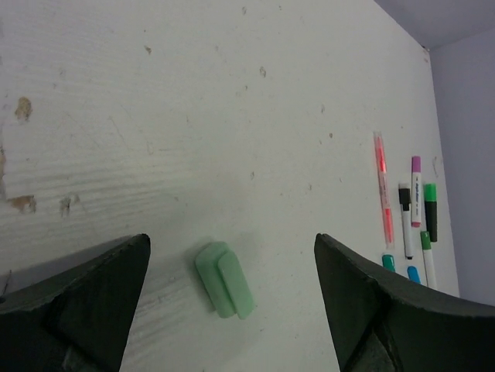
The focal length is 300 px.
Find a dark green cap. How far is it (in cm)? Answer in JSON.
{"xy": [430, 187], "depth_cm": 54.1}
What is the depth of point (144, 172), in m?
0.156
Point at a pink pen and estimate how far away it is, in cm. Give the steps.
Pixel: (379, 142)
Edge pixels: (377, 131), (390, 248)
Apparent size = √((390 - 377)² + (248 - 131)²) = 118 px
True size ≈ 15.5 cm
Depth = focal length · true size / apparent size = 300 · 15.5 / 118 = 39.4 cm
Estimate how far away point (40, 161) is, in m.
0.123
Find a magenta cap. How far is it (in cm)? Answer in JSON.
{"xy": [416, 159], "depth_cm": 50.7}
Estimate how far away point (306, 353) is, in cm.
24.5
